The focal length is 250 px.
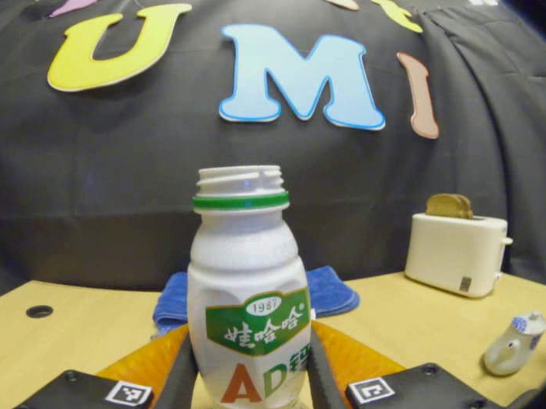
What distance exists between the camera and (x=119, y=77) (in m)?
0.388

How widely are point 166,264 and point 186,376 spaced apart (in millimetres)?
405

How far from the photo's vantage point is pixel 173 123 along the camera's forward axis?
429 mm

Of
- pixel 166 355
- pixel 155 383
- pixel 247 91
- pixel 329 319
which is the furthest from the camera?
pixel 247 91

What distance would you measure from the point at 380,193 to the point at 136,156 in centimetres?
53.1

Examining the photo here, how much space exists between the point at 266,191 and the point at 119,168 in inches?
17.06

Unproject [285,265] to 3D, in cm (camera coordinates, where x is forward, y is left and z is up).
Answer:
(9.5, -0.5, -2.7)

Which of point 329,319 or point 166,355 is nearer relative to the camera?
point 166,355

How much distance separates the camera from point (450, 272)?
0.401 metres

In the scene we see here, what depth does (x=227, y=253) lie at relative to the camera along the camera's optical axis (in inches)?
3.49

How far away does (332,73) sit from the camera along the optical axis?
49.4cm

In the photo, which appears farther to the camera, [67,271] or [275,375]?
[67,271]

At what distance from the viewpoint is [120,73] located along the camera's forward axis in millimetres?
388

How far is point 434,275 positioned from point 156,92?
72.9cm

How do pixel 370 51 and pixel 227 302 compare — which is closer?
pixel 227 302

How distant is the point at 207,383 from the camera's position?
0.096 m

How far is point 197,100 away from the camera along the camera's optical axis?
1.433ft

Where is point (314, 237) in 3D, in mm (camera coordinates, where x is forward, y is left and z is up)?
(513, -89, -79)

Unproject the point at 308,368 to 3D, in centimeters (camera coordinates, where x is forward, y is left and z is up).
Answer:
(10.2, -2.2, -9.6)

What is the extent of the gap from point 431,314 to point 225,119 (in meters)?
0.564

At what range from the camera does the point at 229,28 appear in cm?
44.1

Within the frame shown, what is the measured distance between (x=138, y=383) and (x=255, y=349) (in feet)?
0.171

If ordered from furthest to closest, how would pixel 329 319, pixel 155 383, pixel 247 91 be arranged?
pixel 247 91 → pixel 329 319 → pixel 155 383
